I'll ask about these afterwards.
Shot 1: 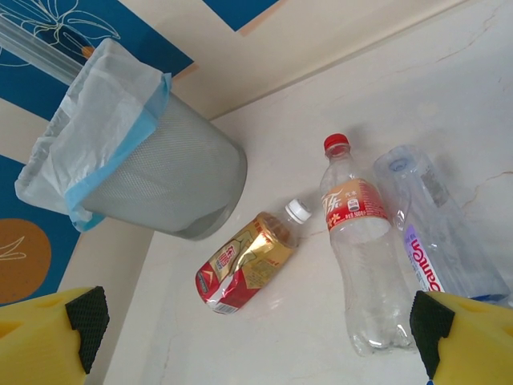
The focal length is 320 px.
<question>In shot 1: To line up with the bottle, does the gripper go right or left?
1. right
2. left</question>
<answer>1</answer>
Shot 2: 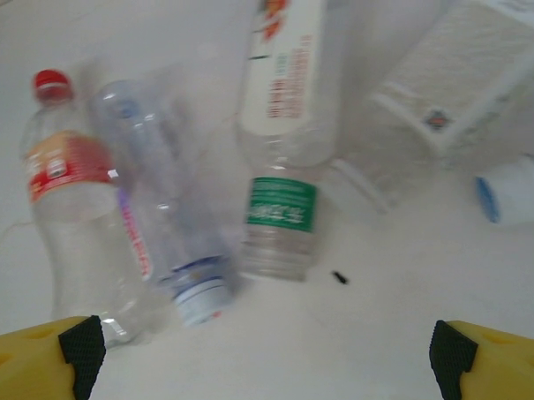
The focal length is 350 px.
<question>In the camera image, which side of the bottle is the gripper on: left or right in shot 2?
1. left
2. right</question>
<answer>2</answer>
